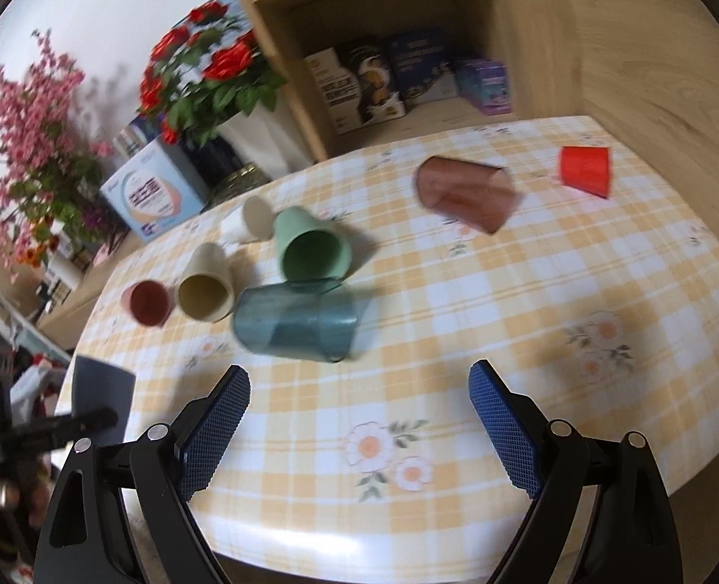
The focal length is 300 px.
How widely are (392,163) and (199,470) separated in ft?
1.532

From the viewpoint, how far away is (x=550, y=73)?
13.82 inches

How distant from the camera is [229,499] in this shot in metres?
0.197

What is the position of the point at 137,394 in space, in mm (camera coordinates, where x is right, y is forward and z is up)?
(-303, 311, -141)

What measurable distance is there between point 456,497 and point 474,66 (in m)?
0.693

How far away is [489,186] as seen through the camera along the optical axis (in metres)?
0.247

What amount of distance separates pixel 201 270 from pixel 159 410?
0.591 feet

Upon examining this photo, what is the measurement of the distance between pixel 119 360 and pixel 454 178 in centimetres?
55.2

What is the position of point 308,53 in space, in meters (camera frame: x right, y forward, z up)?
(-0.123, 0.552, 0.576)

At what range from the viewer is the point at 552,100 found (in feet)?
1.288

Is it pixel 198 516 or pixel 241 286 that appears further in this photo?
pixel 241 286

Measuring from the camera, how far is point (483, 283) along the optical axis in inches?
10.11

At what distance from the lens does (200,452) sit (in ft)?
0.229

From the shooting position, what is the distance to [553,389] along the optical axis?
0.178m

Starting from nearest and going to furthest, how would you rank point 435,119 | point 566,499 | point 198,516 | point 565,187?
point 566,499, point 198,516, point 565,187, point 435,119

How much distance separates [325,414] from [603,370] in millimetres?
225

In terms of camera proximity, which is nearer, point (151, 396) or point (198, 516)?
point (198, 516)

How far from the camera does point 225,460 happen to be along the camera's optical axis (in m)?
0.223

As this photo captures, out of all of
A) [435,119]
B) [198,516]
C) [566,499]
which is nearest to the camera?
[566,499]

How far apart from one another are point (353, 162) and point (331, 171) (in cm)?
4.0

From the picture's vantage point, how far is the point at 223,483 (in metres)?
0.208

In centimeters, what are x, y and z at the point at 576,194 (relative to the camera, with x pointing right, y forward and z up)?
(26.4, 28.3, 11.7)
